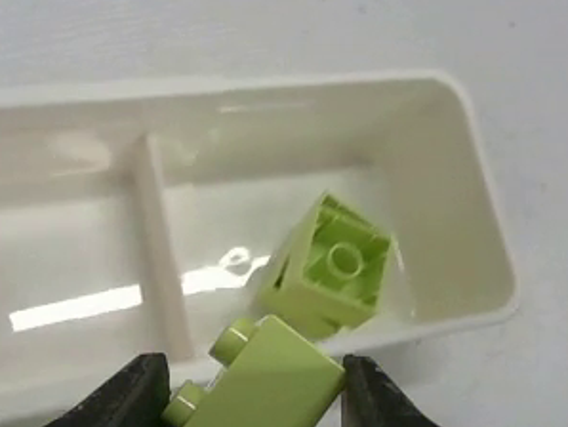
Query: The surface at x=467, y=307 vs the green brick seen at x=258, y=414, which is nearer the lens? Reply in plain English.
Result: The green brick seen at x=258, y=414, I think.
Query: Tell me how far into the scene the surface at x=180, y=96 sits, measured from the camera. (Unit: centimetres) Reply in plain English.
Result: 24.8 centimetres, roughly.
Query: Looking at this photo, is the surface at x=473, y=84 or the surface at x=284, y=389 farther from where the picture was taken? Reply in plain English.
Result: the surface at x=473, y=84
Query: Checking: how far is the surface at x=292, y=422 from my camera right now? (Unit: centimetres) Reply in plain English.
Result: The camera is 13.3 centimetres from the surface at x=292, y=422.
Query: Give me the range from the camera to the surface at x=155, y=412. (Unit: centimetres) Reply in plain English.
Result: About 12.5 centimetres from the camera.
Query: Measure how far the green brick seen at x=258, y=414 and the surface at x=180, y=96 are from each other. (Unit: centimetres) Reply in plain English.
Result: Estimated: 14.0 centimetres.
